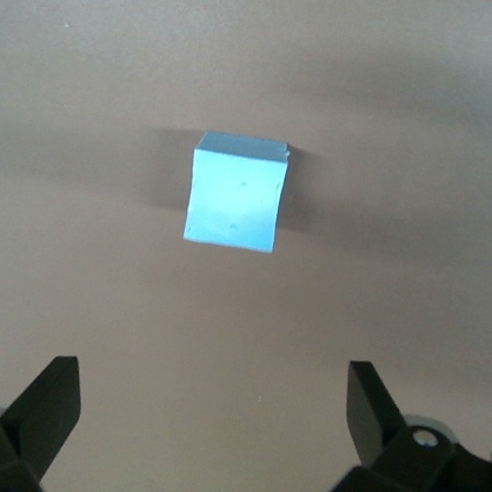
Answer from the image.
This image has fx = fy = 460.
Query: What planar move lines the claw up with the blue block, no forward motion in cm? Reply in plain English.
Result: Go 0.7 centimeters to the right and 7.8 centimeters up.
Query: If the gripper moves 8 centimeters in the direction it points, is it still short of the blue block, or not? True or false?
Result: true
